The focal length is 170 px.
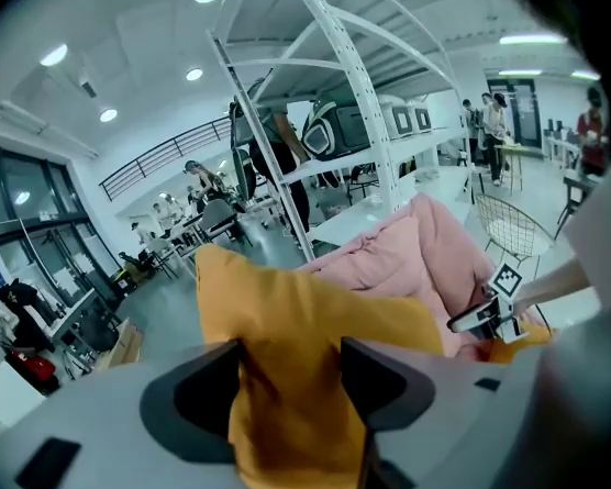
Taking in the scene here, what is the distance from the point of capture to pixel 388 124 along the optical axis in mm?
687

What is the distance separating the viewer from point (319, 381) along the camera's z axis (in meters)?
0.096

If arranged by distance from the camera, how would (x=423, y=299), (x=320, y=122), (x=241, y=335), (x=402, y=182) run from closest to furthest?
1. (x=241, y=335)
2. (x=423, y=299)
3. (x=320, y=122)
4. (x=402, y=182)

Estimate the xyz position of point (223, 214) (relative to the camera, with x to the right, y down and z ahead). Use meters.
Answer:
(-0.983, -0.375, 1.855)

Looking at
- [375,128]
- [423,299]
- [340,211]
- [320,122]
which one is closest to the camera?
[375,128]

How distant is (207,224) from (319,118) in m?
1.702

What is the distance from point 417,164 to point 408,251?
2112 millimetres

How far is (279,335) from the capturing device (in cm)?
9.6

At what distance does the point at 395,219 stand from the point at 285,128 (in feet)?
3.365

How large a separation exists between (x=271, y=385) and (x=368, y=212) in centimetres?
107.0

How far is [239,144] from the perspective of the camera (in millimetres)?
1061

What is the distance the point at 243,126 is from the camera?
1.005 m

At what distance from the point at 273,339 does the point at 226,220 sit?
7.059 feet

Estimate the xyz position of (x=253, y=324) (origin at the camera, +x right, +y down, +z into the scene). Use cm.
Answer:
(-3.3, 5.2, 9.6)

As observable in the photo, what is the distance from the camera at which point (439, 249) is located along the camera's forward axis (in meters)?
0.428

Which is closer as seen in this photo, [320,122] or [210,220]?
[320,122]

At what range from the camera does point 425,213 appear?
0.442m

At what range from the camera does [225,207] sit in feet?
6.127

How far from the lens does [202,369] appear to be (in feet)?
0.179

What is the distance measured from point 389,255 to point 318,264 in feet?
0.567

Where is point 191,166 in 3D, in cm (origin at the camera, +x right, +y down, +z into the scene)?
(-180.6, -131.8, 222.1)

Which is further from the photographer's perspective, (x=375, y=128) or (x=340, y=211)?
(x=340, y=211)

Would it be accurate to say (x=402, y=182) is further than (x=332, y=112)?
Yes
